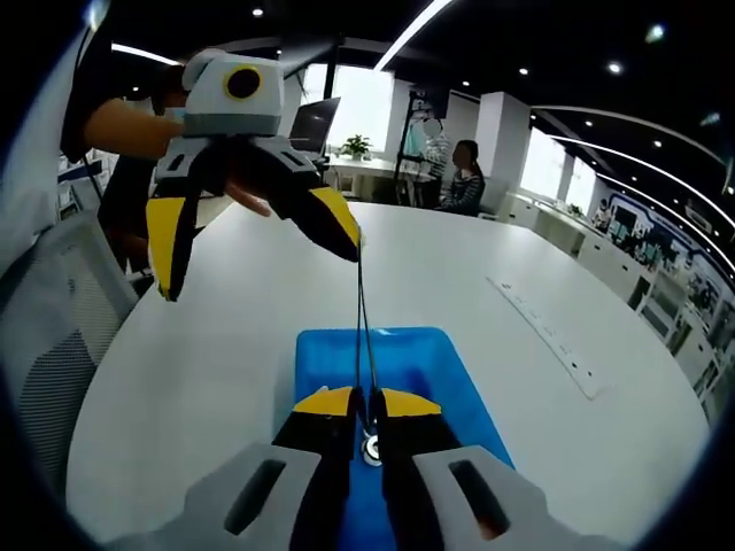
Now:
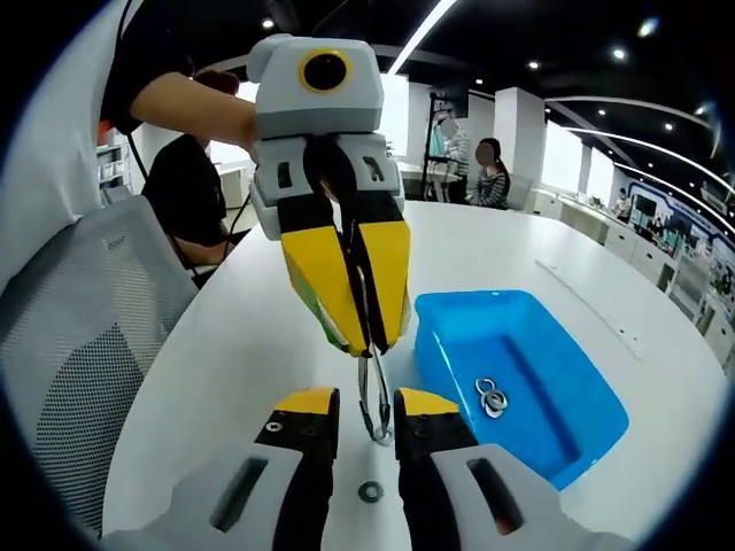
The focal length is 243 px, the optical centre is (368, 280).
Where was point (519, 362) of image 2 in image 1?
hidden
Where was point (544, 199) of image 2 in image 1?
[521, 204]
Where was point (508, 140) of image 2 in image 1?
[487, 144]
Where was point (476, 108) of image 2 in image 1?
[459, 109]
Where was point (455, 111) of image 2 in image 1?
[433, 112]
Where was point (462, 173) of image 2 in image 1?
[436, 174]
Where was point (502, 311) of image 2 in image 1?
[409, 348]
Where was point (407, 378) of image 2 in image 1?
hidden
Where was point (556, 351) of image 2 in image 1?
[462, 403]
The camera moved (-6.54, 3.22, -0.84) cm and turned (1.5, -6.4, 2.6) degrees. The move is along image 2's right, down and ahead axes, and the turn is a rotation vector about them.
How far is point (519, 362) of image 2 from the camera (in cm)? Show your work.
Same point in image 1: hidden, so can't triangulate
Depth by eye ≈ 18.3 cm
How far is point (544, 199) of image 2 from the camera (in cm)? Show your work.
Same point in image 1: (521, 204)
Lens distortion: too large to triangulate
Depth by eye ≈ 254.2 cm
